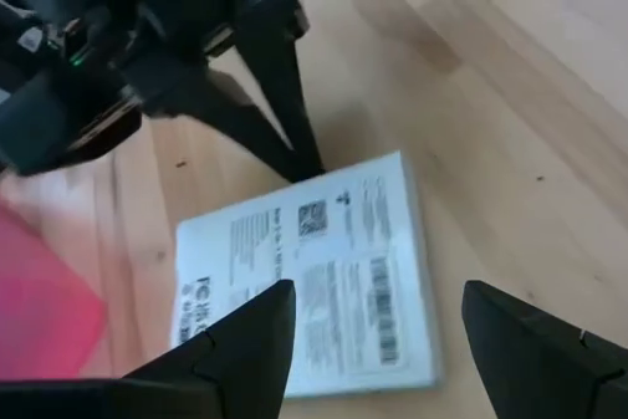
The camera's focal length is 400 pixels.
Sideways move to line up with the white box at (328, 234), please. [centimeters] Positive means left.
1.7
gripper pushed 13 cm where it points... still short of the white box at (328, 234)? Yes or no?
No
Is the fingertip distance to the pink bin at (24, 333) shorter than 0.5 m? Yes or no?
Yes
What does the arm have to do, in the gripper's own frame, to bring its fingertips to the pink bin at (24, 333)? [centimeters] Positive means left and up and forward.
16.7, -5.9, 6.8
